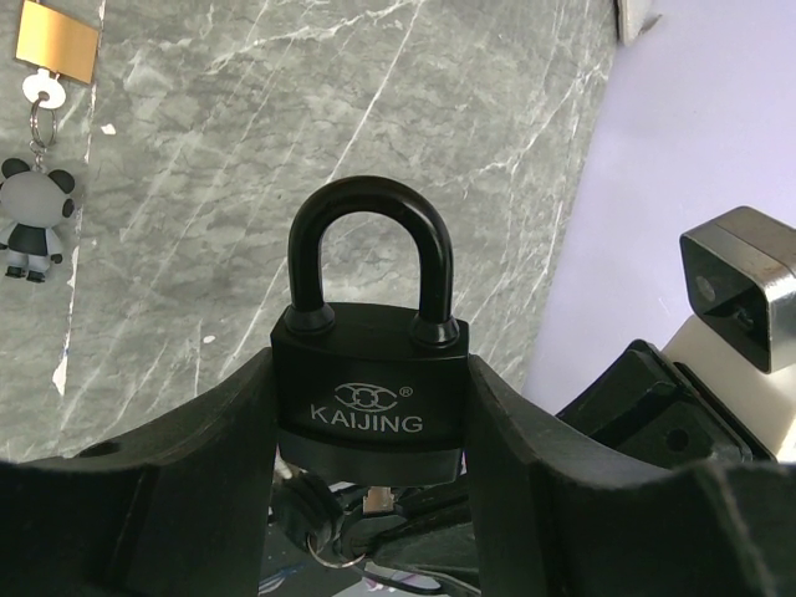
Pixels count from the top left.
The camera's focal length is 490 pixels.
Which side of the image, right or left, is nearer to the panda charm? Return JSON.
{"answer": "left"}
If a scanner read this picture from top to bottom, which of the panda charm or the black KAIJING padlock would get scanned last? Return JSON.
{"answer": "the black KAIJING padlock"}
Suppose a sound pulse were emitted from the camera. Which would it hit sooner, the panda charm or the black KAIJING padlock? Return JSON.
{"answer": "the black KAIJING padlock"}
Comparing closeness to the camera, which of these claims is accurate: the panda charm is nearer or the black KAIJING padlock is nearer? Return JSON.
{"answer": "the black KAIJING padlock is nearer"}
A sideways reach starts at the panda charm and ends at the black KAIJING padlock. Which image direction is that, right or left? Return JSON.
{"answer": "right"}
